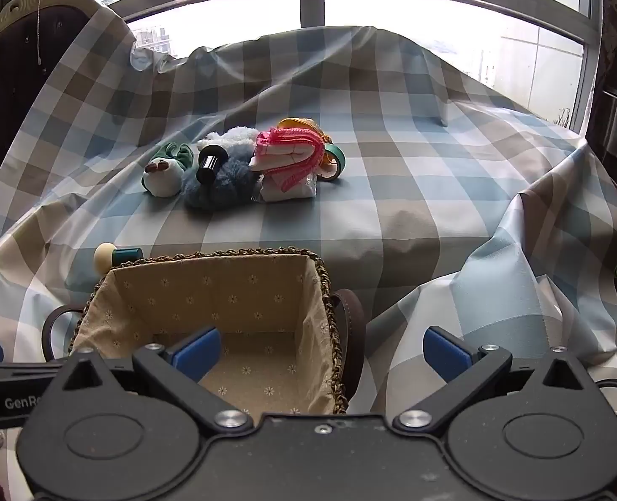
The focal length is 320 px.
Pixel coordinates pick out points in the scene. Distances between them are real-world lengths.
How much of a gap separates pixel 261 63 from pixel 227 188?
436 millimetres

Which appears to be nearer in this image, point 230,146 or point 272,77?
point 230,146

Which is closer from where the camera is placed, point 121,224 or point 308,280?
point 308,280

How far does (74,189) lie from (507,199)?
0.687 meters

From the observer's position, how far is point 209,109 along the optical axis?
0.634 meters

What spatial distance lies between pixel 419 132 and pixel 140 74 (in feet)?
2.105

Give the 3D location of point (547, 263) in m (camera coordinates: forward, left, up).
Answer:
(0.305, -0.292, -0.016)

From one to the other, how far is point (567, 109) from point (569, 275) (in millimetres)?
1082

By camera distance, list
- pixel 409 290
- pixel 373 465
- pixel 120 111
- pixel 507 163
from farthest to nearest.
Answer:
pixel 120 111
pixel 507 163
pixel 409 290
pixel 373 465

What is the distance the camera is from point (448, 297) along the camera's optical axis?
8.10 inches

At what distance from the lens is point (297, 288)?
29.8 centimetres

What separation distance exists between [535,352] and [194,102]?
744mm

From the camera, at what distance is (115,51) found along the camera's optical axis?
552 millimetres

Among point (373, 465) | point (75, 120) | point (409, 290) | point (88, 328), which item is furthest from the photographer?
point (75, 120)

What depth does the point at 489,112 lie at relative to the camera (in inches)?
21.17

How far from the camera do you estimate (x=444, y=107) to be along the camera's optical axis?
1.920 feet

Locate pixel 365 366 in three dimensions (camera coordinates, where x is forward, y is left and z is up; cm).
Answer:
(26.1, -5.0, -10.2)

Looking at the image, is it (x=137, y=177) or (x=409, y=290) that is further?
(x=137, y=177)

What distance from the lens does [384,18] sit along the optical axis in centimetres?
75.6

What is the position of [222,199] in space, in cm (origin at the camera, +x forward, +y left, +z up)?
(34.4, 9.7, 5.7)

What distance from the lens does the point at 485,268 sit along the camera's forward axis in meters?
0.202

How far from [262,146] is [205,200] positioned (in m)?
0.090

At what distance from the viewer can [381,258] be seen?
30.9 cm
